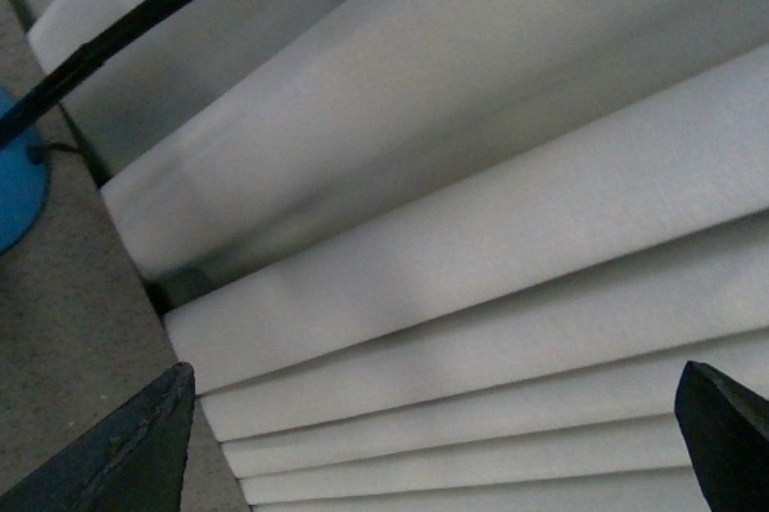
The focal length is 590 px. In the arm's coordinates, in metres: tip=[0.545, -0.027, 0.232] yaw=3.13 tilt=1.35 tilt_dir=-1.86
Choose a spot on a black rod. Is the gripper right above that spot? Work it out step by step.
Black rod: at (69, 78)
Where the gripper would land: left of the picture
Offset right in the picture: about -0.046 m (measured parallel to the ground, though from here the point appears right of the landing spot)
Offset up in the picture: about 0.182 m
Picture right, in the arm's axes = (cos(yaw), sin(yaw)) = (cos(3.13), sin(3.13)) = (-1.000, 0.012)
Picture up, in the arm's axes = (-sin(yaw), cos(yaw)) = (-0.012, -1.000)
Move = offset right * picture right + offset up * picture up = -0.046 * (-1.000, 0.012) + 0.182 * (-0.012, -1.000) = (0.044, -0.183) m
New position = tip + move = (0.545, -0.027) + (0.044, -0.183) = (0.589, -0.210) m
Length of the move = sqrt(0.044^2 + (-0.183)^2) = 0.188 m
Lined up (within 0.02 m)? 0.188 >= 0.02, so no
